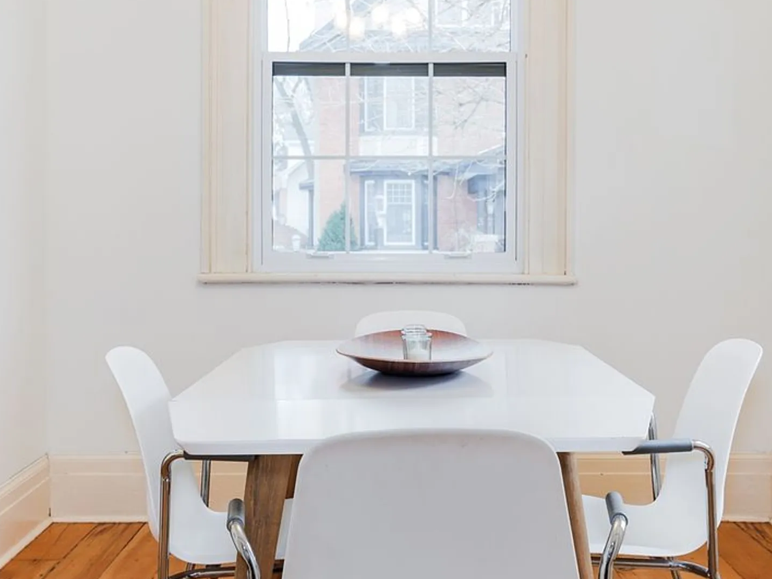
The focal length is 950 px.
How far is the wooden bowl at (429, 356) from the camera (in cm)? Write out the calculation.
Endpoints: (336, 352), (491, 352)
Actual size ≈ 34.3 cm
Apparent size = 491 − 336 = 155 px
Distance from the camera = focal length × actual size ÷ apparent size = 950 × 34.3 ÷ 155 = 210.2 cm
